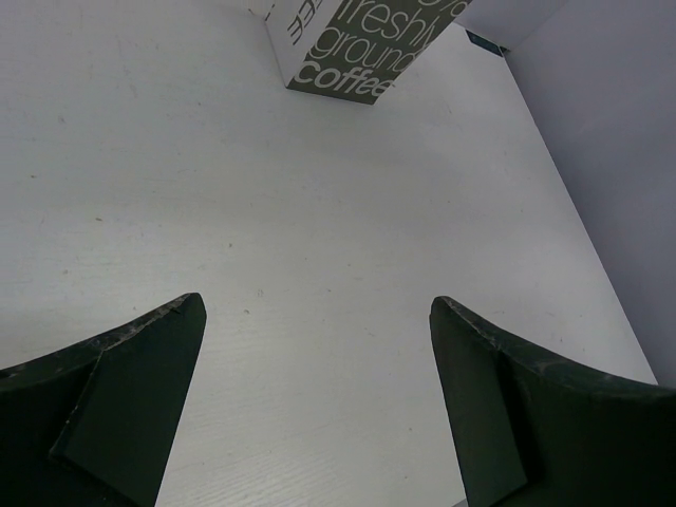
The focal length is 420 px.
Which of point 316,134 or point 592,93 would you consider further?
point 592,93

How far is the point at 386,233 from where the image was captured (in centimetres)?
43.3

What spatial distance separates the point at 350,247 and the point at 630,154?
61.9cm

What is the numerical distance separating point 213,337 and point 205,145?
0.545 feet

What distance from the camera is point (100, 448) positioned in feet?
0.28

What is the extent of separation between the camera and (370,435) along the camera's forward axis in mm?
329

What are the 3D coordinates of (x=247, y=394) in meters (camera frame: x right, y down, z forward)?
(-0.057, 0.096, 0.289)

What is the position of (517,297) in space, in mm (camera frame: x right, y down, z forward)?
(236, 50, 521)

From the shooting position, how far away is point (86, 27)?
33.5 cm

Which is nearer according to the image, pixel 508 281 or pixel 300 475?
pixel 300 475

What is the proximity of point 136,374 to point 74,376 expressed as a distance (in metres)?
0.02

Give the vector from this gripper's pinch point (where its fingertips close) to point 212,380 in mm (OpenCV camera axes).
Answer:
(-74, 66, 130)

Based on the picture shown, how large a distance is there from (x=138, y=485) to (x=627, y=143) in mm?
877

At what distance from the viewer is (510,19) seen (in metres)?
0.81

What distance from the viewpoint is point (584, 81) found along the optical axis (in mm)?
771

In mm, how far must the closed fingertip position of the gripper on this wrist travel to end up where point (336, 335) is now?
206

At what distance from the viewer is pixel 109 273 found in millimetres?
271

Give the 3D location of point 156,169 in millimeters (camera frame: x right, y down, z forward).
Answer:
(-134, -68, 319)

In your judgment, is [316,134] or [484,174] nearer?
[316,134]

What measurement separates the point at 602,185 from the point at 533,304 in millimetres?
370

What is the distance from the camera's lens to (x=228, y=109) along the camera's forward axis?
384 millimetres

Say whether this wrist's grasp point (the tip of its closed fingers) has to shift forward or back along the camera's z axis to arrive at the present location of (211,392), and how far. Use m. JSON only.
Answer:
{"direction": "forward", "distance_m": 0.126}

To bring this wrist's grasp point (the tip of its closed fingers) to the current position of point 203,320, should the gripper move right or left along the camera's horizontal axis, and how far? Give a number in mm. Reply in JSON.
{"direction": "left", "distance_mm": 41}

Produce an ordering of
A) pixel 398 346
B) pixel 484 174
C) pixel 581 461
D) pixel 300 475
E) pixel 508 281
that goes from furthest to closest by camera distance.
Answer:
pixel 484 174 > pixel 508 281 > pixel 398 346 > pixel 300 475 > pixel 581 461

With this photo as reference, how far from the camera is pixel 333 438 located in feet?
1.02

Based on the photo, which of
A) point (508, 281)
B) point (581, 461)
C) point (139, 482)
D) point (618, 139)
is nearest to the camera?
point (581, 461)

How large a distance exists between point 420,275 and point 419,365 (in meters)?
0.10
